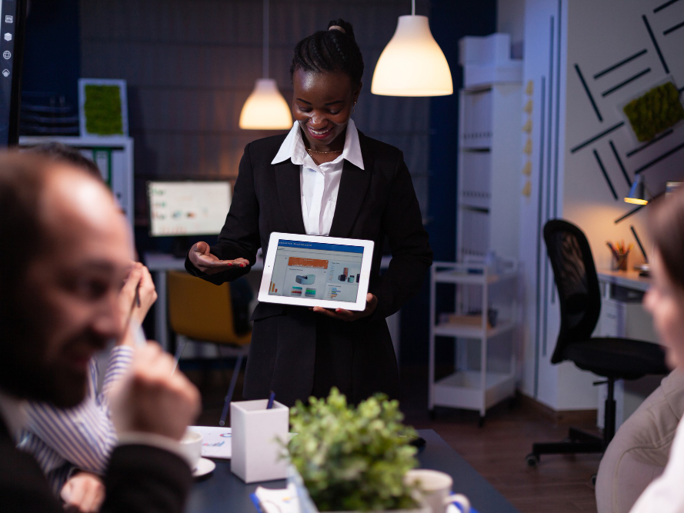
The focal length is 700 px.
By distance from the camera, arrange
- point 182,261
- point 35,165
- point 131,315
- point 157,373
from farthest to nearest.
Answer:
point 182,261, point 131,315, point 157,373, point 35,165

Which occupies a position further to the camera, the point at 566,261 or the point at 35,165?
the point at 566,261

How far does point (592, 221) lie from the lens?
4.02 m

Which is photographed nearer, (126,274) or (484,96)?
(126,274)

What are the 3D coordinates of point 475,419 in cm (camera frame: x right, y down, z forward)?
(79, 97, 417)

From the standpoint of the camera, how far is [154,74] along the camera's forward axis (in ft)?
15.7

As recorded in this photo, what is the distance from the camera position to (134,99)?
188 inches

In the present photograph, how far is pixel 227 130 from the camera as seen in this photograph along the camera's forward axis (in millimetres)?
4906

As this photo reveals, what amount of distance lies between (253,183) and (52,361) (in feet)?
3.93

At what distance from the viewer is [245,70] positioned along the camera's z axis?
4886 millimetres

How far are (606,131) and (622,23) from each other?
2.01ft

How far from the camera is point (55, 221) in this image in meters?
0.59

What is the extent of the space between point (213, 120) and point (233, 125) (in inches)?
5.6

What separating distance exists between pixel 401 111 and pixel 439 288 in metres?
1.33

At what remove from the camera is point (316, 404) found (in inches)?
34.5

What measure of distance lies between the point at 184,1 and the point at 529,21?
229cm

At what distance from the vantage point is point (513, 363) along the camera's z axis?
4.39 m

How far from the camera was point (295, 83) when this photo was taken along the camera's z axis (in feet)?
5.43

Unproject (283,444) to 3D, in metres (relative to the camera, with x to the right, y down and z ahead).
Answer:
(-0.07, 0.23, 0.86)

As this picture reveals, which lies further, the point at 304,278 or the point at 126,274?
the point at 304,278

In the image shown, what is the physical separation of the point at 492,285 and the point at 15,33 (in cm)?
381

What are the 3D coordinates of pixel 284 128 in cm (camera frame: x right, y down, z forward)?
(-37, -82, 449)

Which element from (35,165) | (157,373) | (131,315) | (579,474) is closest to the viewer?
(35,165)
